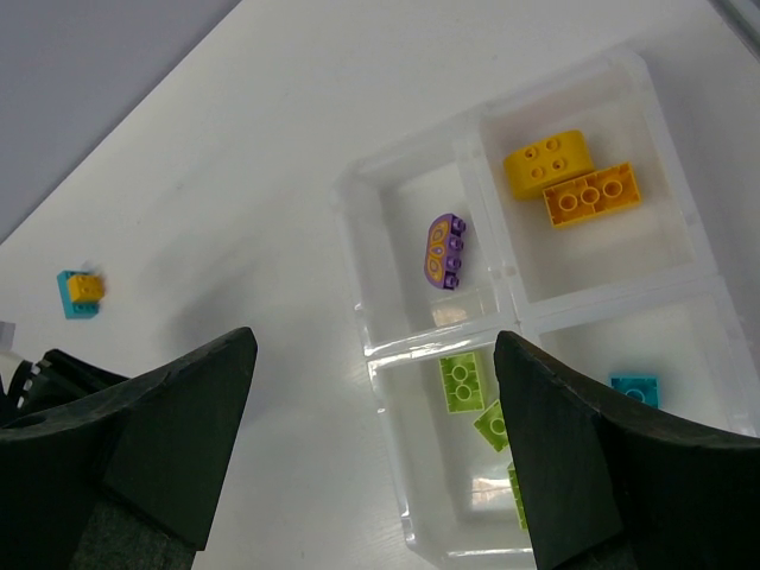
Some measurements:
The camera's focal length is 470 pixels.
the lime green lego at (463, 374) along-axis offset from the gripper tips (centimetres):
10.9
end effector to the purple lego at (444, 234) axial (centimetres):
19.5
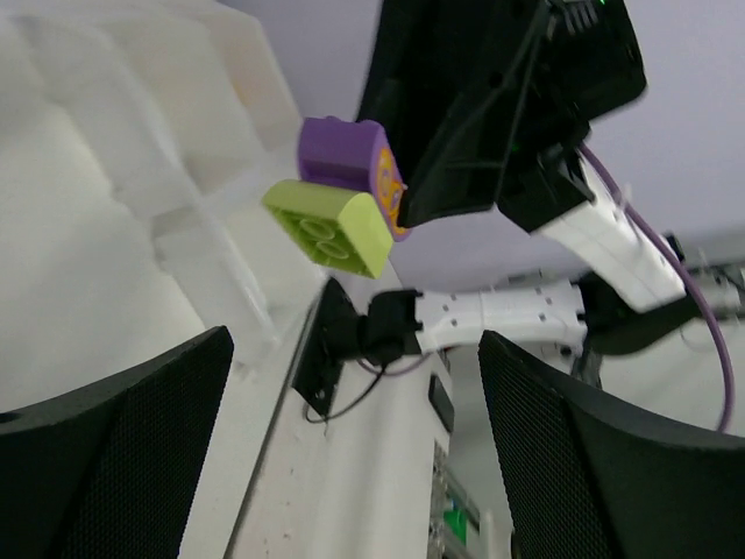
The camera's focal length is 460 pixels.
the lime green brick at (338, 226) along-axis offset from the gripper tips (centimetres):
2.9
